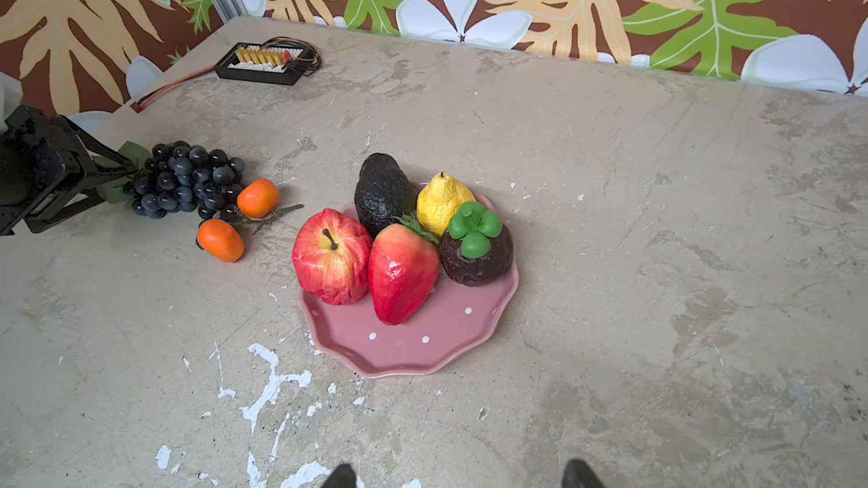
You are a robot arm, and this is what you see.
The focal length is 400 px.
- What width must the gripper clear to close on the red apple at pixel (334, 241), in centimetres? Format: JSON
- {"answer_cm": 6}
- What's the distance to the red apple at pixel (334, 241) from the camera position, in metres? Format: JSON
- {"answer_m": 0.31}
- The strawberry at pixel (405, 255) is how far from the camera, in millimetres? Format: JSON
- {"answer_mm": 309}
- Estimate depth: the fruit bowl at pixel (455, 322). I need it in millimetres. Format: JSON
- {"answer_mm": 335}
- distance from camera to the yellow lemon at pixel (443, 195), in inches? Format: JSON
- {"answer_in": 14}
